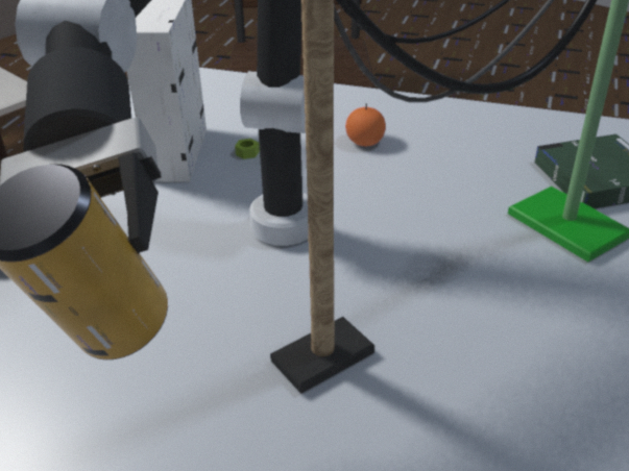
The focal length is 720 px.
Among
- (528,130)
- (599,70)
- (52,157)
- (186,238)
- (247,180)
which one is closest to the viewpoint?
(52,157)

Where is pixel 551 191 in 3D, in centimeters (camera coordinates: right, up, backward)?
(31.7, 5.9, -97.4)

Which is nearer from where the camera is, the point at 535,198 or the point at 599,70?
the point at 599,70

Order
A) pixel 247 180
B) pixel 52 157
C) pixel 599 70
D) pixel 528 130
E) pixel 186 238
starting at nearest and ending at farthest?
pixel 52 157
pixel 599 70
pixel 186 238
pixel 247 180
pixel 528 130

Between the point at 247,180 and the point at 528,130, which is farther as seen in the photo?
the point at 528,130

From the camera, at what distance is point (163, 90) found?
95.0 cm

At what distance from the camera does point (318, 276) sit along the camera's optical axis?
67.5 cm

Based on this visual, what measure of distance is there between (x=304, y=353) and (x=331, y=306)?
7.0 cm

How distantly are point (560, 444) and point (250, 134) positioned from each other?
0.678 meters

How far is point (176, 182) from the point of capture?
103.6 cm

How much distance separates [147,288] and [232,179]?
60.4 centimetres

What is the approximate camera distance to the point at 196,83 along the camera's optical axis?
3.542ft

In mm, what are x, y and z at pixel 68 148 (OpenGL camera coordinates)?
(-162, 57, -477)

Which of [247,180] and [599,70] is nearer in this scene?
[599,70]

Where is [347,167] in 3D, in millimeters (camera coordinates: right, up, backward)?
(49, 100, -1061)

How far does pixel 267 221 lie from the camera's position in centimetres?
89.5

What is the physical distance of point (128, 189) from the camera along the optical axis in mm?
444

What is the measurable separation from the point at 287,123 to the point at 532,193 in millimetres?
384

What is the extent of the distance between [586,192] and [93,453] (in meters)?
0.675

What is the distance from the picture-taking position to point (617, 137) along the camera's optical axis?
1060 millimetres

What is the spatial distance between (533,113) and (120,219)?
2.229ft

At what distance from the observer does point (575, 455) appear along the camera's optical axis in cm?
65.5

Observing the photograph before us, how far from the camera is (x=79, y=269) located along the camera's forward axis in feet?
1.280
